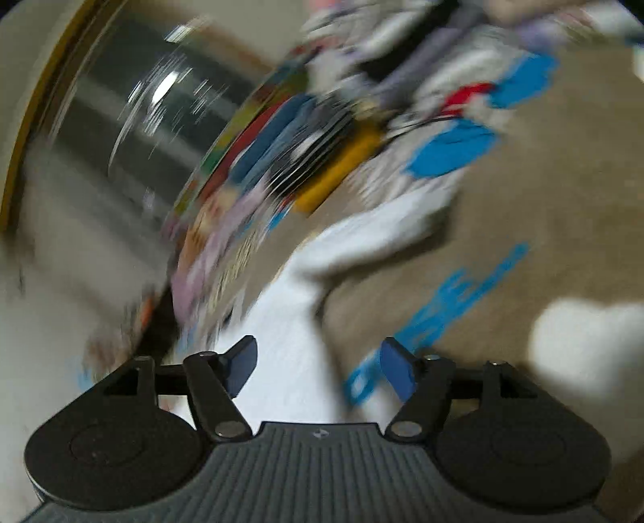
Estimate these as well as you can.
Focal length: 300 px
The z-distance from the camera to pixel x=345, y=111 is 38.0cm.
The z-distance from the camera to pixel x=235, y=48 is 134.6cm.
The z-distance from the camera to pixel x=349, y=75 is 103.1cm.
